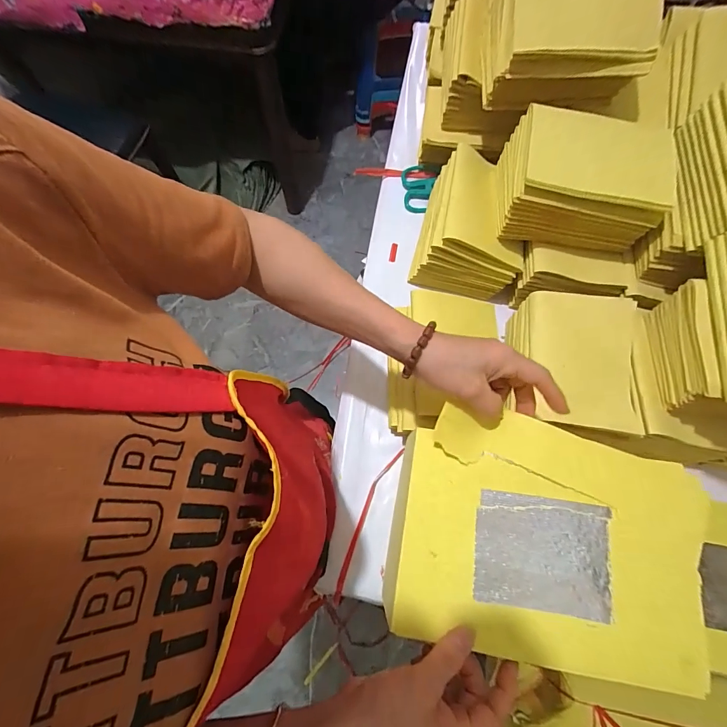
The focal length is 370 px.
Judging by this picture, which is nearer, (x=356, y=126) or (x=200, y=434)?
(x=200, y=434)

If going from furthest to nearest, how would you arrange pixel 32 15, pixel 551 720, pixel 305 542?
1. pixel 32 15
2. pixel 551 720
3. pixel 305 542

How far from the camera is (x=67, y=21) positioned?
1.117 m

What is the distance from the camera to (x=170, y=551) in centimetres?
17.6

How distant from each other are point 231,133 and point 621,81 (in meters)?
2.002

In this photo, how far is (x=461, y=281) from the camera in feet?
1.694

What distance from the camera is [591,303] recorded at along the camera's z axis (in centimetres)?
43.0

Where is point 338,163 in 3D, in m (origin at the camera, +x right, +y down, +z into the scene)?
(-0.124, -0.990, 1.853)

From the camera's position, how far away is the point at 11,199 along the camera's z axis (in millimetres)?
157

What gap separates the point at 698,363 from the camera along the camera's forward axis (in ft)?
1.203

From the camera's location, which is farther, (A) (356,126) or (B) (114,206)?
(A) (356,126)

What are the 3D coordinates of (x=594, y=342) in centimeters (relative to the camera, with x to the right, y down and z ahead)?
(26.3, -2.4, 42.6)

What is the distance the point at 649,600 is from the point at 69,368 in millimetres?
405

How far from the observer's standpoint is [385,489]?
466 millimetres

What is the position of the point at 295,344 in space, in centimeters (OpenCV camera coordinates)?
(-27.4, -7.6, 151.2)

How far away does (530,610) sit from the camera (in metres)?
0.283

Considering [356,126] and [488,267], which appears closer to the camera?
[488,267]

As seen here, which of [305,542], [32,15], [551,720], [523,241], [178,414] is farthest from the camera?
[32,15]

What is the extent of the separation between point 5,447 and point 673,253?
0.570 meters

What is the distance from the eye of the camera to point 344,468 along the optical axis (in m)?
0.459

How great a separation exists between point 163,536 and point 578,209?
19.04 inches

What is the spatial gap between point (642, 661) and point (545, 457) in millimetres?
151

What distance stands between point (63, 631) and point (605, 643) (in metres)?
0.337
